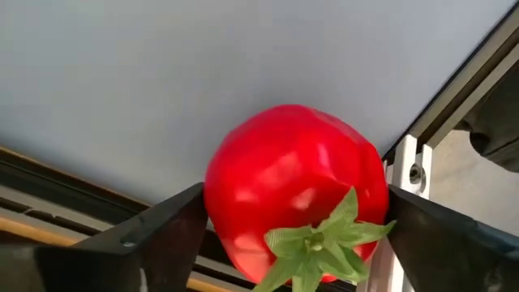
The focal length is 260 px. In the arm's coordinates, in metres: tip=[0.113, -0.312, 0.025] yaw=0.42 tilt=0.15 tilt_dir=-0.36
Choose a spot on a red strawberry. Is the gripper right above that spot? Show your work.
Red strawberry: pixel (296, 191)
Where the gripper would land: (286, 194)
Offset right in the picture ≈ -0.003 m
Offset up in the picture ≈ 0.020 m
Picture right, in the arm's axes = (cos(yaw), sin(yaw)) = (cos(0.42), sin(0.42)) = (0.913, 0.408)
Picture up, in the arm's axes = (-sin(yaw), cos(yaw)) = (-0.408, 0.913)
Move = offset right × picture right + offset up × picture up = -0.003 × (0.913, 0.408) + 0.020 × (-0.408, 0.913) = (-0.011, 0.017) m
New position = tip + move = (0.113, -0.312) + (-0.011, 0.017) = (0.102, -0.295) m
Length of the move = √((-0.011)² + 0.017²) = 0.02025 m
Lined up (within 0.02 m)? 0.02025 ≥ 0.02, so no
